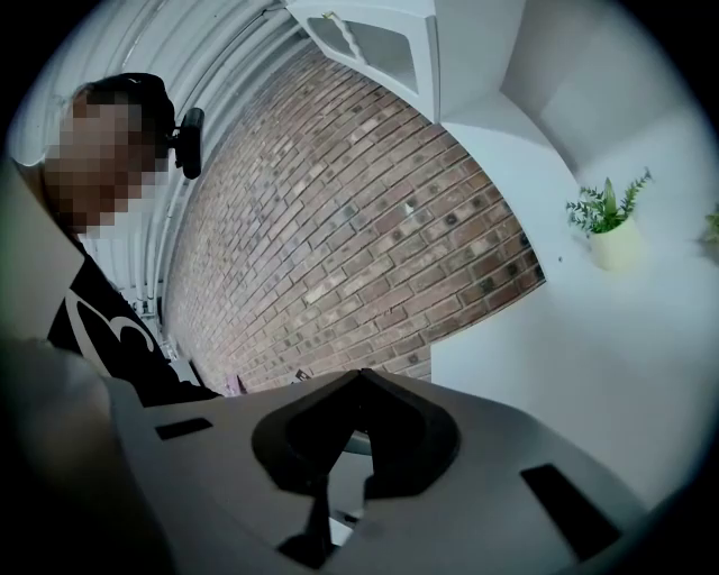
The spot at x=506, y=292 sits 45.0cm from the camera.
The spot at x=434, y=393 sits 7.2cm from the camera.
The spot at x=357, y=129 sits 51.9cm from the camera.
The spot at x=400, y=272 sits 56.3cm from the camera.
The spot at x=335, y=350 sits 71.1cm from the camera.
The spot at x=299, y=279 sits 71.3cm from the camera.
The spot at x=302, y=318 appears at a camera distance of 74.4cm.
